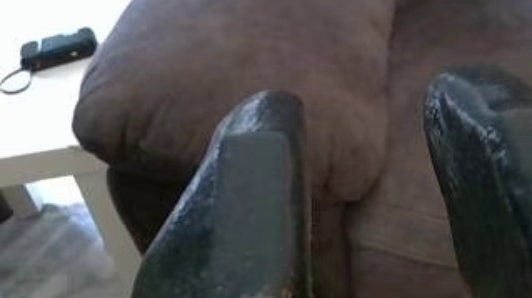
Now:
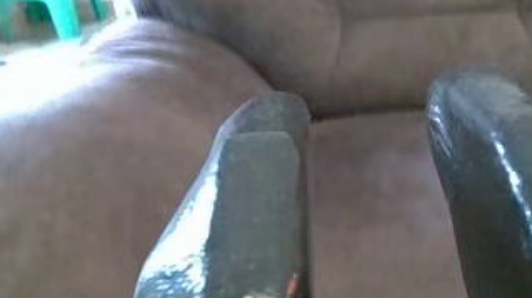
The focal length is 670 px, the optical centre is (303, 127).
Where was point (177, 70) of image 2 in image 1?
out of view
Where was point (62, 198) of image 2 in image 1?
[277, 28]
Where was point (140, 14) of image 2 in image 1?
out of view
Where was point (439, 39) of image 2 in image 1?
out of view
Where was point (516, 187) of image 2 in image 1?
on the gripper
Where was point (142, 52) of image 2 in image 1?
out of view
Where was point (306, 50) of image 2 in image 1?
out of view
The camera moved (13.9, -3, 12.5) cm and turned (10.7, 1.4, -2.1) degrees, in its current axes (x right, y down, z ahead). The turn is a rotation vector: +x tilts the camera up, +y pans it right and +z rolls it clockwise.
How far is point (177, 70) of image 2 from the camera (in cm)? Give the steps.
In image 1: out of view, so can't triangulate
Depth by eye ≈ 76.2 cm
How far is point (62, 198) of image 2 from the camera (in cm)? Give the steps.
In image 1: (277, 28)
Lens distortion: small
With the camera's turn undone = (277, 28) rotated by (-10.7, -1.4, 2.1) degrees = (262, 153)
Disparity in x = 262 - 62 = 200 px
Pixels from centre = 262 - 303 = -41 px
Depth = (focal length · move right - pixels from centre · move ahead) / disparity = (670 · 13.9 - (-41) · 12.5) / 200 = (9313 - (-512.5)) / 200 = 9825.5 / 200 = 49.1 cm
